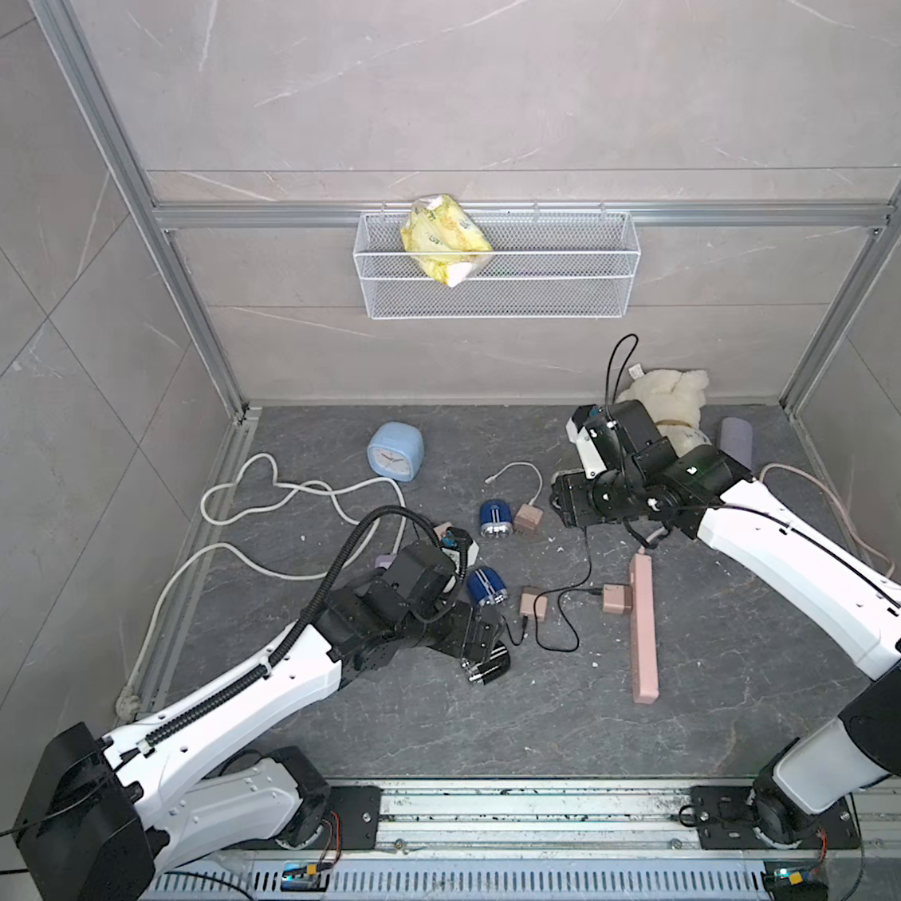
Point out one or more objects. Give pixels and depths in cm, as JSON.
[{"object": "black silver shaver", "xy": [499, 660], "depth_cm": 85.8}, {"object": "pink USB charger front", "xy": [528, 517], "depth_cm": 102.5}, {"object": "blue shaver held", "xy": [497, 518], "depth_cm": 101.3}, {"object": "pink charger on pink strip", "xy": [617, 599], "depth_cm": 92.7}, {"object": "thin white USB cable", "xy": [491, 478], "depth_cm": 109.2}, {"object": "thick white power cord", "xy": [257, 566], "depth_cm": 96.9}]
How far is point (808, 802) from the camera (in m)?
0.620
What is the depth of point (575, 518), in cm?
70.3
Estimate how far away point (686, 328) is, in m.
1.123
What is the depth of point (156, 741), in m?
0.430
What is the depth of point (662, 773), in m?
0.791
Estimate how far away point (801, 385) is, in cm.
121.0
